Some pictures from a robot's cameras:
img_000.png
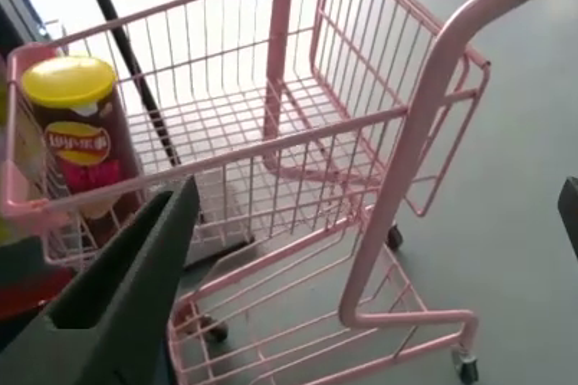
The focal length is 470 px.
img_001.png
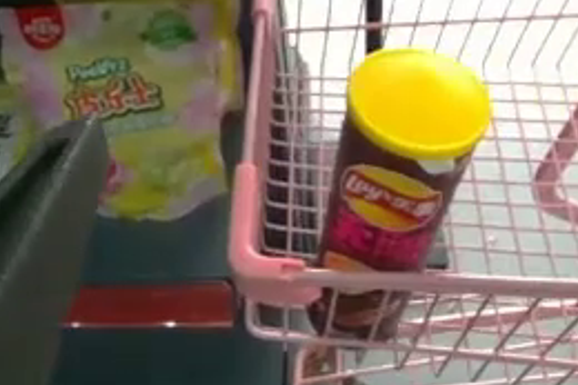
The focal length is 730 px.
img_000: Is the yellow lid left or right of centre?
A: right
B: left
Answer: B
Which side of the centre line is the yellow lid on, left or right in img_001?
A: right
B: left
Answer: A
